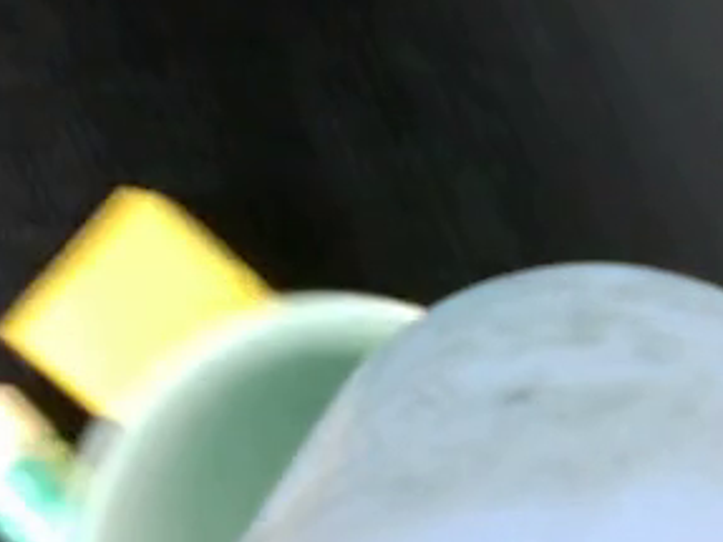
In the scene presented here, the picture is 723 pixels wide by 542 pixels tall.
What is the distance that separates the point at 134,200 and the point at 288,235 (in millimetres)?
39

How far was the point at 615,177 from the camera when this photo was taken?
318mm

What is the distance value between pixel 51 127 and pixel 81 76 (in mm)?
12

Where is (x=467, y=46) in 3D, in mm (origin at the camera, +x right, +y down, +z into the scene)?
(22, -47, 319)

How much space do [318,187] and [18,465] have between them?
8.2 centimetres

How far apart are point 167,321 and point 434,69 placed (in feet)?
0.261

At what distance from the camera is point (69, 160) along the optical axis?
316 mm

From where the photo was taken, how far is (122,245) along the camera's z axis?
290 mm

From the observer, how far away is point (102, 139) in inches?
12.44

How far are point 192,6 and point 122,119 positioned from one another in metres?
0.028

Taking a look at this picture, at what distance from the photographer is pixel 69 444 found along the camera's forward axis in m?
0.310

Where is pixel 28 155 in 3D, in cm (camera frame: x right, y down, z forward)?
(-6.8, -2.4, 31.6)

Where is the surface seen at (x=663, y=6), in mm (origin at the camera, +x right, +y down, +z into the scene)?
(63, -56, 319)

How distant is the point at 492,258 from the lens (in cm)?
31.8

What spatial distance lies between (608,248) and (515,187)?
2.3 cm

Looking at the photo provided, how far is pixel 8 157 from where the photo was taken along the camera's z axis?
31.6cm

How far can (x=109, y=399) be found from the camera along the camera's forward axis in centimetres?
28.7

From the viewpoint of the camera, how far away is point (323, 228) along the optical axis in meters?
0.317
